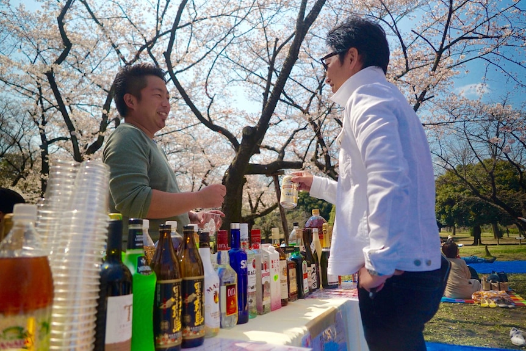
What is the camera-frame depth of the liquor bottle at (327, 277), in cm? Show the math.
Opposite edges: (327, 248), (331, 288)
Actual span parallel to the image plane ~ 27.6 cm
Apparent span = sqrt((331 - 327)**2 + (288 - 248)**2) = 40 px
Focal length ~ 320 px
Depth = focal length * actual span / apparent span = 320 * 27.6 / 40 = 220.8 cm
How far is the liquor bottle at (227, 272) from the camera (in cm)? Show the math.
Opposite edges: (223, 230), (230, 327)
Actual span parallel to the image plane ~ 37.1 cm
Apparent span = sqrt((230 - 223)**2 + (327 - 230)**2) = 97 px
Depth = focal length * actual span / apparent span = 320 * 37.1 / 97 = 122.4 cm
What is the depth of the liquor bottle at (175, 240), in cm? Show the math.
Opposite edges: (167, 220), (178, 254)
Actual span parallel to the image plane ~ 14.2 cm
Apparent span = sqrt((178 - 167)**2 + (254 - 220)**2) = 36 px
Depth = focal length * actual span / apparent span = 320 * 14.2 / 36 = 126.2 cm
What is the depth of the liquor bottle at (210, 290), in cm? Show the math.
Opposite edges: (206, 231), (214, 336)
Actual span parallel to the image plane ~ 36.3 cm
Apparent span = sqrt((214 - 206)**2 + (336 - 231)**2) = 105 px
Depth = focal length * actual span / apparent span = 320 * 36.3 / 105 = 110.6 cm
